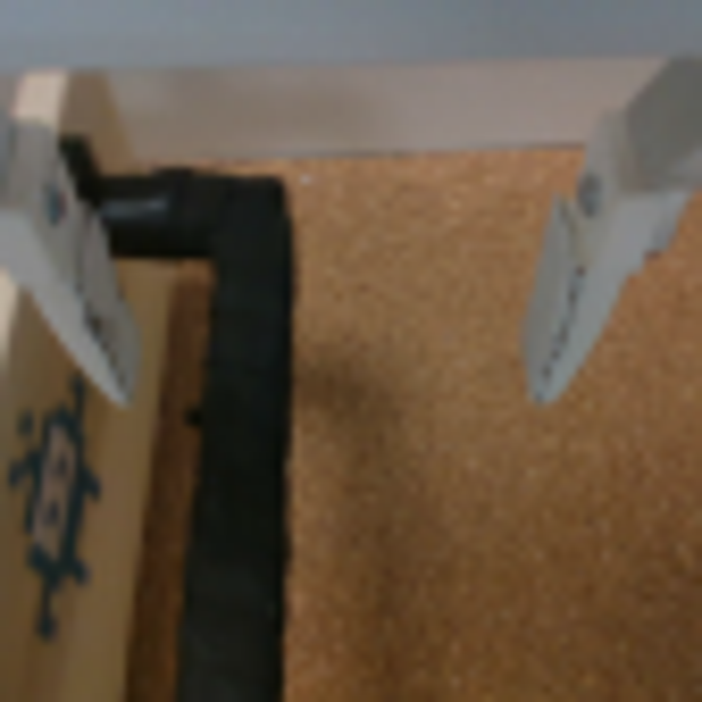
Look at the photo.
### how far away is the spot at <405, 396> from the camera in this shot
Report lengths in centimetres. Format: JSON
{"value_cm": 44.1}

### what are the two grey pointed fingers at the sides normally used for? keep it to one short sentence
they're normally used for gripping and picking things up.

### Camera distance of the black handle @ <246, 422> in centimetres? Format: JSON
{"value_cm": 26.0}

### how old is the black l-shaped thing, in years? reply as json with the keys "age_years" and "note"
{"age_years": null, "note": "can't tell its age from a photo"}

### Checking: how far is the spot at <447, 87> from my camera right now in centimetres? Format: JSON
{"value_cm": 48.8}

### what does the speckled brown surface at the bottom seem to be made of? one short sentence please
it looks like it's made of cork.

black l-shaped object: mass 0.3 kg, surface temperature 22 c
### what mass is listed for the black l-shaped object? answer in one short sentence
its listed mass is 0.3 kg.

